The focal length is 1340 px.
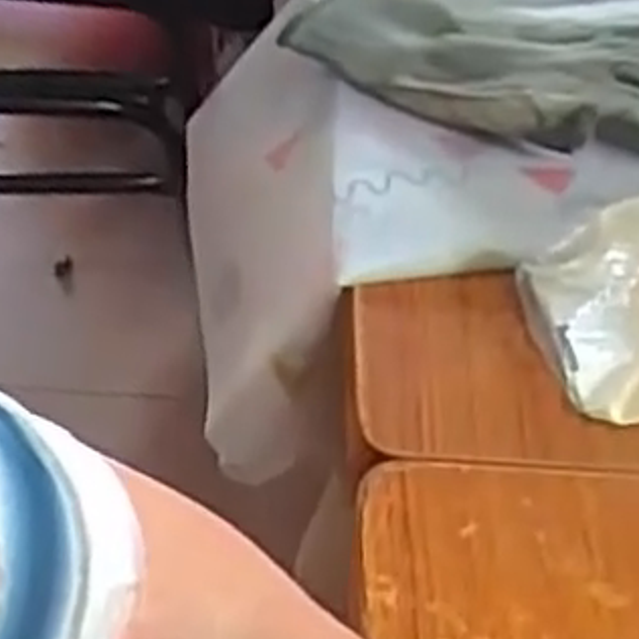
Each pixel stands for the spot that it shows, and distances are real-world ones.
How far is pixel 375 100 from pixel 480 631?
11.37 inches

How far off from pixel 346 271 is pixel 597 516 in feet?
0.514

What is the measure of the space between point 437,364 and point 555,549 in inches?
4.22

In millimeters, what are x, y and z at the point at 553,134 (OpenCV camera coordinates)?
(107, -84, 633)

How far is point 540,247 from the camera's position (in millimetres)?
585

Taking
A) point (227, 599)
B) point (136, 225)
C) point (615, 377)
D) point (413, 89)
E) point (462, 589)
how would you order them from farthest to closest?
point (136, 225) > point (413, 89) > point (615, 377) > point (462, 589) > point (227, 599)

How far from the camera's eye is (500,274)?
0.589 metres

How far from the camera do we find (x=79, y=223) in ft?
4.214

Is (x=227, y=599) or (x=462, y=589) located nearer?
(x=227, y=599)

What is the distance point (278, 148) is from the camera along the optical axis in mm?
675

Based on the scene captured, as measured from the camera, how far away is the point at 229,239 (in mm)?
683

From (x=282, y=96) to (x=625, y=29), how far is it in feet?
0.572

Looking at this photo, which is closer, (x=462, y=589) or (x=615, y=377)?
(x=462, y=589)

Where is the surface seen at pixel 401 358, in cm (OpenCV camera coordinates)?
(3.5, 1.7, 57.6)

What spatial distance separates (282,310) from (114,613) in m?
0.347

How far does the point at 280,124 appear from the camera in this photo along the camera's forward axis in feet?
2.229

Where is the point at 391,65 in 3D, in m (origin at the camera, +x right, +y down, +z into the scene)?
(0.034, -0.120, 0.660)

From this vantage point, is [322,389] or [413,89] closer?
[322,389]

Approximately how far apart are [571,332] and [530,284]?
36 mm

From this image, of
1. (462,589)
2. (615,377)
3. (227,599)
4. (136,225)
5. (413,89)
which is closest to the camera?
(227,599)

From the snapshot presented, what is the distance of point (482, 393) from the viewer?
0.562m

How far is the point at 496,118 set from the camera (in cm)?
63.8

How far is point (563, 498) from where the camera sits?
51.7cm
